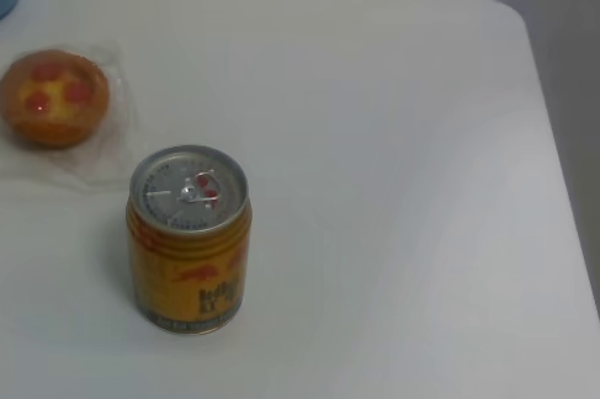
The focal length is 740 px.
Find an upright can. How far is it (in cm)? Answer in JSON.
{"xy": [190, 240], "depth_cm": 35.9}
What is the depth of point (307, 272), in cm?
45.2
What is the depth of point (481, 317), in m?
0.44
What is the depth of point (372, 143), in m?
0.52
